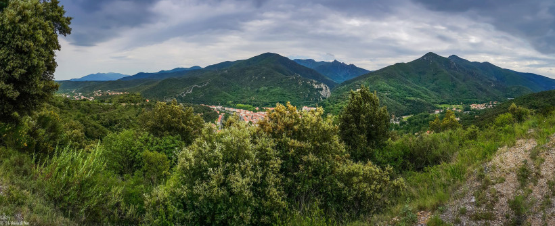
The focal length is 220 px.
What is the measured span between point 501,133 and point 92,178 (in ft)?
59.7

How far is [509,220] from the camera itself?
6.24 meters

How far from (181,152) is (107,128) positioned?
40536 mm

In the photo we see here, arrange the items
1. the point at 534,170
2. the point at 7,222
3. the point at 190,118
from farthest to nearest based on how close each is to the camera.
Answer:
1. the point at 190,118
2. the point at 534,170
3. the point at 7,222

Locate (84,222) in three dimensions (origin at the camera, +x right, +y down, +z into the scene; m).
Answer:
(-5.91, 3.34, 6.84)

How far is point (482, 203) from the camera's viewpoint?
709cm

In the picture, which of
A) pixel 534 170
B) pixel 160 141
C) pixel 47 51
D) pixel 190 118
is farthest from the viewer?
pixel 190 118

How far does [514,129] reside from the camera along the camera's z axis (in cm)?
1087

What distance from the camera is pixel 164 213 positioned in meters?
7.38

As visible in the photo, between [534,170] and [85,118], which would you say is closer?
[534,170]

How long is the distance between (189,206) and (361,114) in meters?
11.0

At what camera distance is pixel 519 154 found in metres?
8.58

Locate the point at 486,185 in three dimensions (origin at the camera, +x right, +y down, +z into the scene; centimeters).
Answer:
(711, 245, 768)

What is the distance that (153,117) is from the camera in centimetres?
2167

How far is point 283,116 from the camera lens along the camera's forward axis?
1025 cm

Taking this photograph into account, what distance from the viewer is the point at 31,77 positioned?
28.5 ft

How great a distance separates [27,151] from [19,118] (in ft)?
5.47

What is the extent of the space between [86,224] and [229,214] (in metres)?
4.19

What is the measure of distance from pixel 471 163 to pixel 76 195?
14471 millimetres

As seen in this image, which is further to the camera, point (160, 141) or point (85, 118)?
point (85, 118)

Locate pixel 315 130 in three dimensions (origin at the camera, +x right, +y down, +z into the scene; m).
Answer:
(1.65, 0.75, 9.83)

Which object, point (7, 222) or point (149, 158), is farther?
point (149, 158)

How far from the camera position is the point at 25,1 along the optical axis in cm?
863
